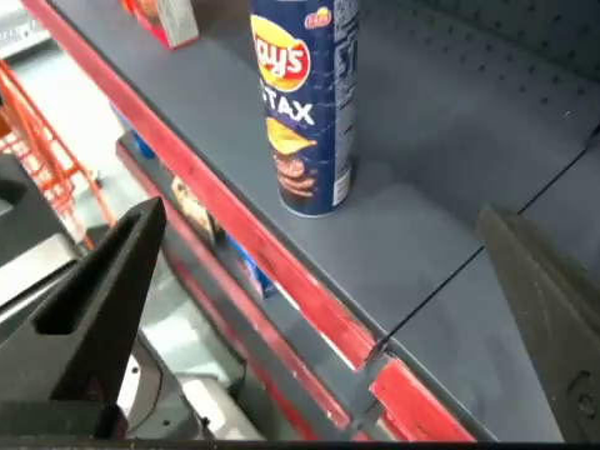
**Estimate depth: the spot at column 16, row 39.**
199.8 cm.

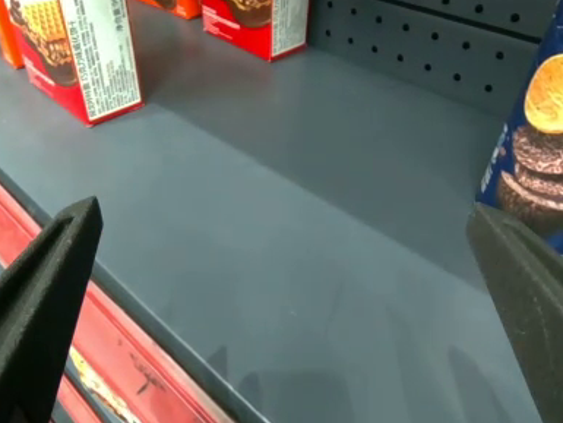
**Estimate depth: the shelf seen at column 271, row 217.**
28.5 cm.

